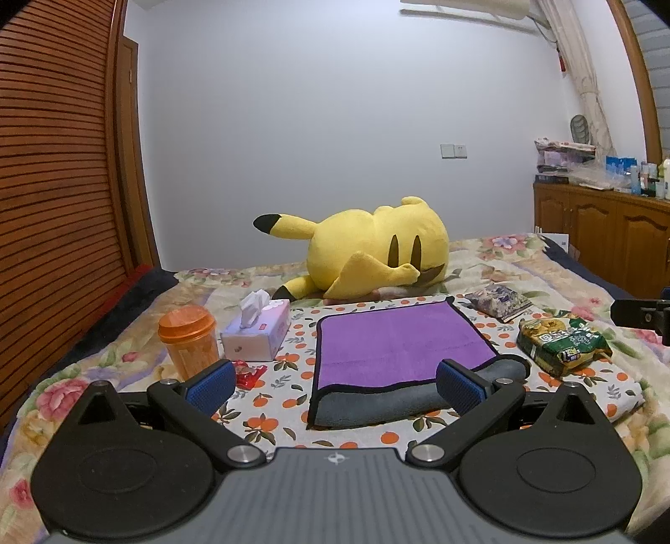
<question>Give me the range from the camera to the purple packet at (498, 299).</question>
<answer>59.3 centimeters</answer>
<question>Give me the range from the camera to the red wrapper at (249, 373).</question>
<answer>46.7 centimeters</answer>
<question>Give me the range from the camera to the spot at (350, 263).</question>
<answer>71.2 centimeters</answer>
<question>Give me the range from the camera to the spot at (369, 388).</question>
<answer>38.9 centimeters</answer>
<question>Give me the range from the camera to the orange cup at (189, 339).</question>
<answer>35.7 centimeters</answer>
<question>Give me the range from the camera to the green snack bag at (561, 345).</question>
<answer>37.8 centimeters</answer>
